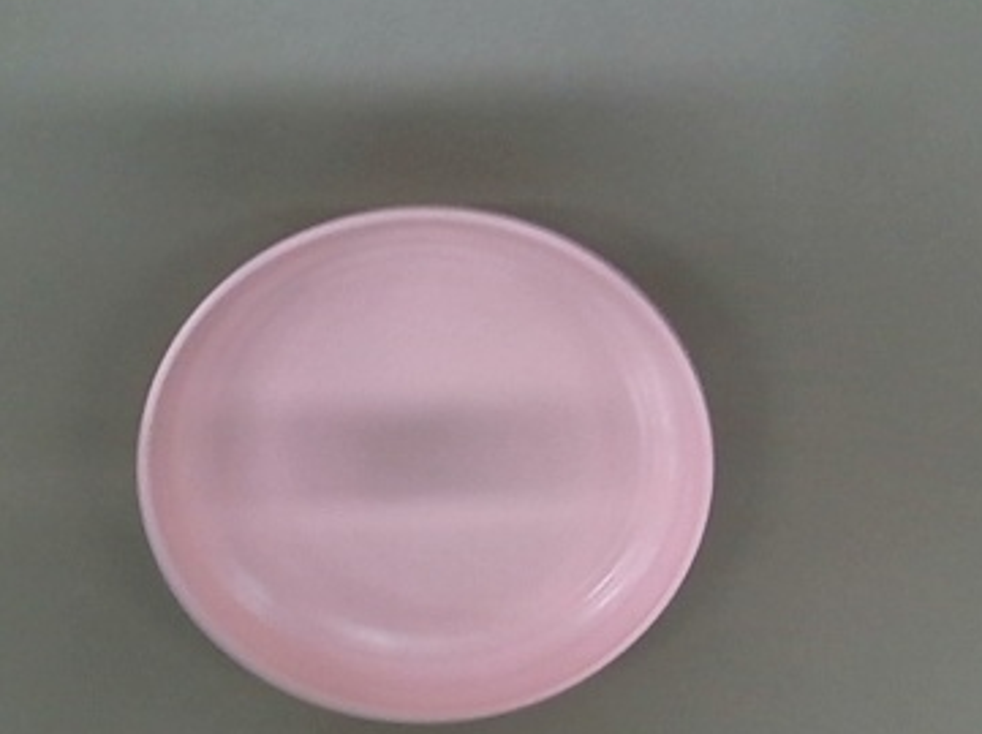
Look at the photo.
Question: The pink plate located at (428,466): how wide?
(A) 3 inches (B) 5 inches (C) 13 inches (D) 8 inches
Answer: (D)

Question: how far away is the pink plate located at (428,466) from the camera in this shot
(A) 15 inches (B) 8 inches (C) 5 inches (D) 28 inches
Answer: (A)

